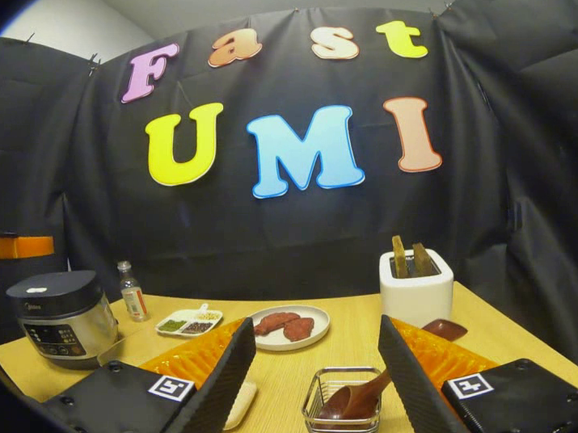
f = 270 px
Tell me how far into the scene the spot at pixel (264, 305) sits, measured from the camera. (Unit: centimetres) 70.7
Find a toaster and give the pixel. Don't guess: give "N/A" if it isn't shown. (415, 295)
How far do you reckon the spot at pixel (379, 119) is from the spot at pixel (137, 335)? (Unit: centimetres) 101.8
